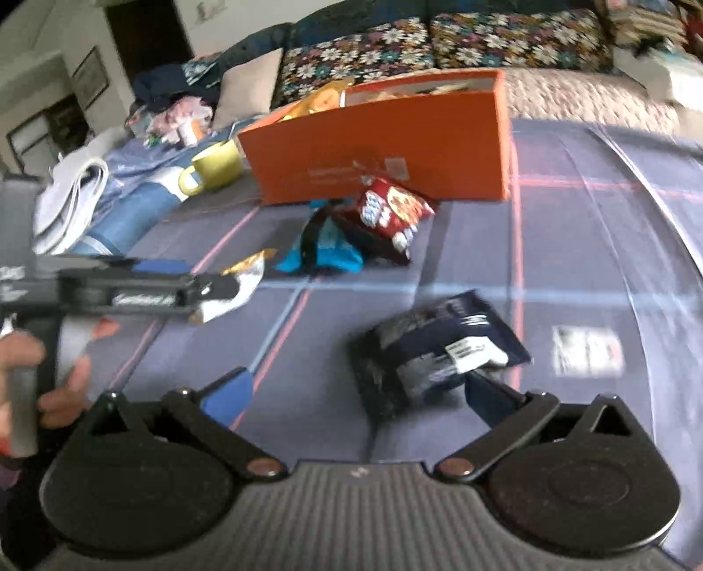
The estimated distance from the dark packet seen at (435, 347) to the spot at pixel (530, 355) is 5.6 cm.
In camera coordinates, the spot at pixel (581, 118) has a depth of 61.7 cm.
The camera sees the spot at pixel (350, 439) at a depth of 15.1 cm.
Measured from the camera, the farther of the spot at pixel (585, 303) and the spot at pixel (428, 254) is the spot at pixel (428, 254).
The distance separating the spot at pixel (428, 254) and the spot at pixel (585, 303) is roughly 11.9 cm.
